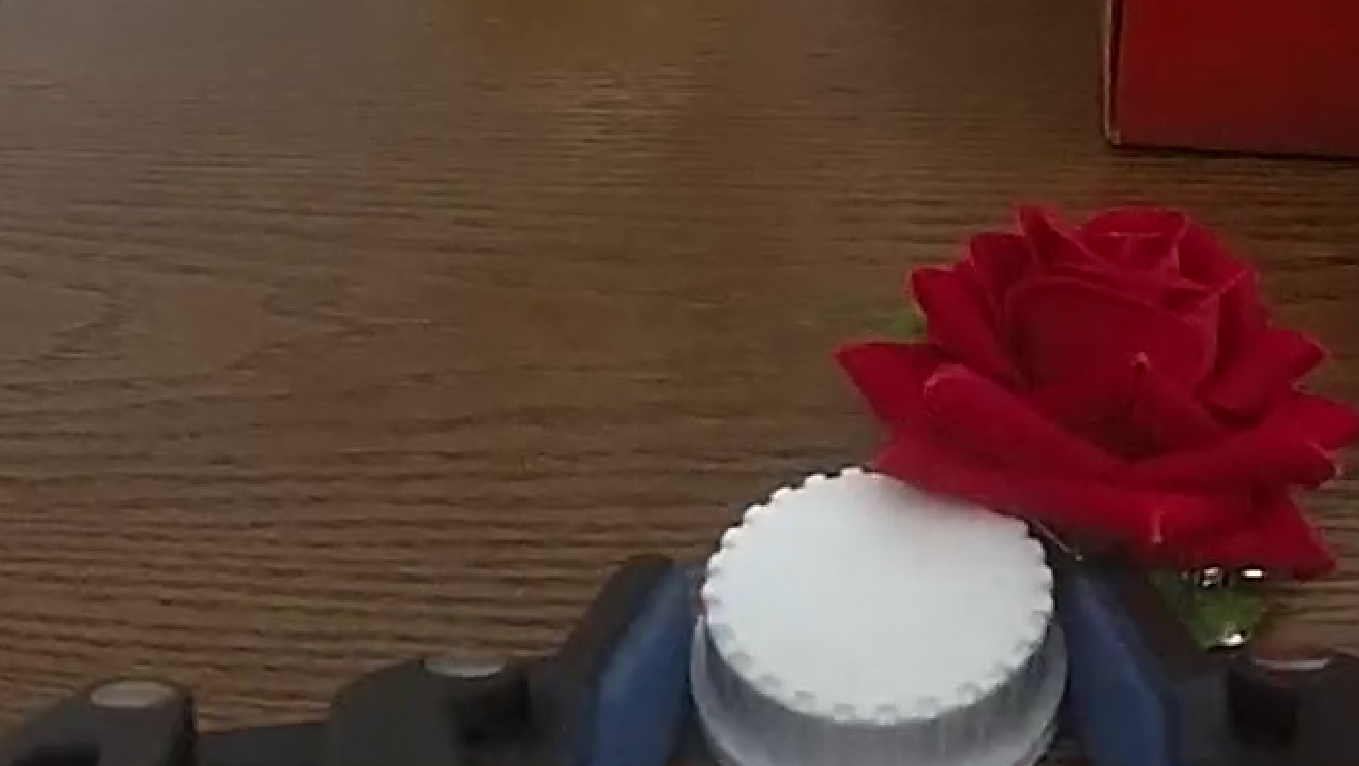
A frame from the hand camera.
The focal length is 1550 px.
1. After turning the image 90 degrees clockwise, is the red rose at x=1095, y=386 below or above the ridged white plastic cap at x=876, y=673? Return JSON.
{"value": "below"}
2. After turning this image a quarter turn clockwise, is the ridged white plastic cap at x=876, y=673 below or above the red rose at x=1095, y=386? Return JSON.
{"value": "above"}
